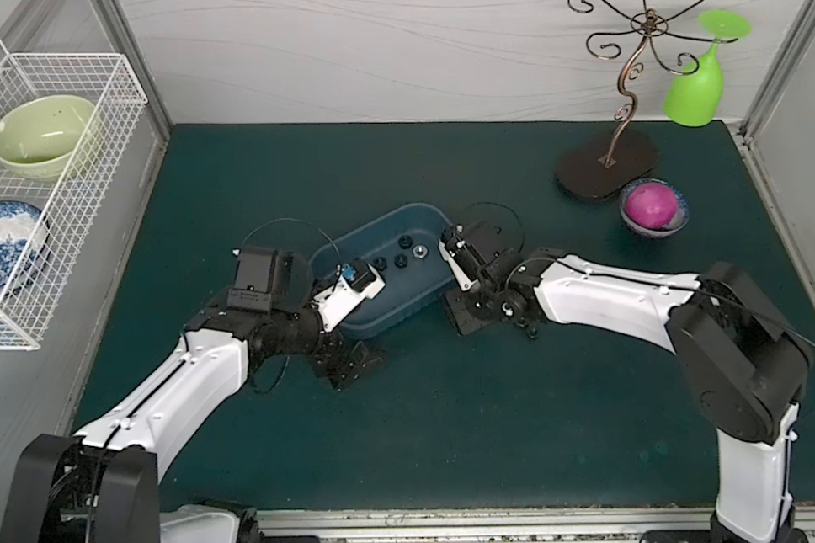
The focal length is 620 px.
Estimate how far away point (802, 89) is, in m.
1.12
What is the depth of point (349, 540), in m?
0.78
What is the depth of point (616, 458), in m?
0.84
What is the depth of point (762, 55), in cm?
114.3
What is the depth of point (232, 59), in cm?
113.1
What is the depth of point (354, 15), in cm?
109.6
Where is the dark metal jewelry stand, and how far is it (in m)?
(597, 173), 1.159 m
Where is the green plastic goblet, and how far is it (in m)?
(692, 100), 0.973 m
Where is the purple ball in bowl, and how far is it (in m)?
(650, 206), 1.023 m
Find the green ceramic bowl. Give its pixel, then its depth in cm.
(37, 138), 72.9 cm
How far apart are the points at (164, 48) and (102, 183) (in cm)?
45.8
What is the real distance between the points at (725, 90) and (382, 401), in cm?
71.7
